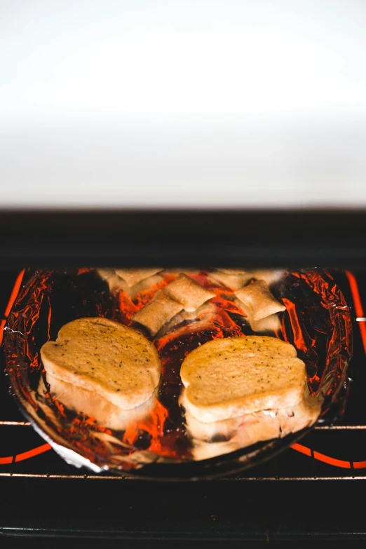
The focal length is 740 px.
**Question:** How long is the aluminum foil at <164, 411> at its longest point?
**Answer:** approx. 300 mm

